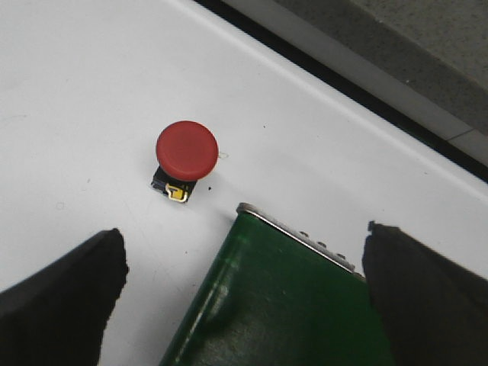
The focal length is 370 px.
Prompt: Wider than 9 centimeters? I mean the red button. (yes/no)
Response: no

